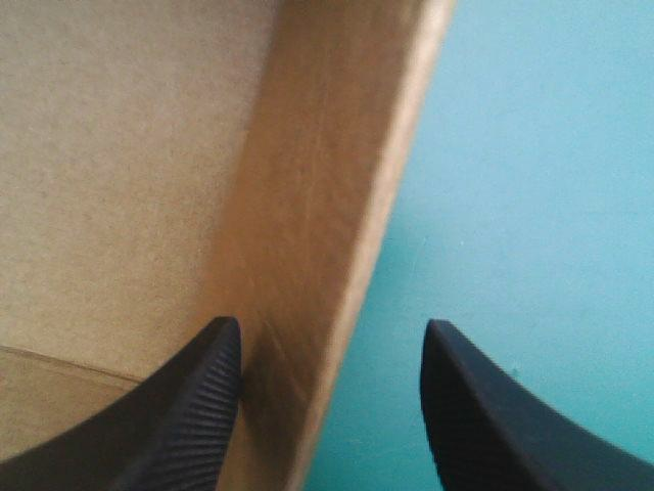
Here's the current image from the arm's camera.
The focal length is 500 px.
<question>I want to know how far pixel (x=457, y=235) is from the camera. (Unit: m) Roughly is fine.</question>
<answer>0.20 metres from the camera.</answer>
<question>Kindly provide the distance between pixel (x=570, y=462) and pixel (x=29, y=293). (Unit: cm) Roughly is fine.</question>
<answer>I get 19 centimetres.</answer>
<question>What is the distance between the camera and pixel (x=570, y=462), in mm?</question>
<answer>It's roughly 66 millimetres from the lens.</answer>
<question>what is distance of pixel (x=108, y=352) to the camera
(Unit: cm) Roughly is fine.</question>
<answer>Pixel (x=108, y=352) sits about 19 centimetres away.</answer>
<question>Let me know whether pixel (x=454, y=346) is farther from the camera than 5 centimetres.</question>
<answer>Yep.</answer>
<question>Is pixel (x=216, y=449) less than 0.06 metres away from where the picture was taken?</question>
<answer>Nope.</answer>
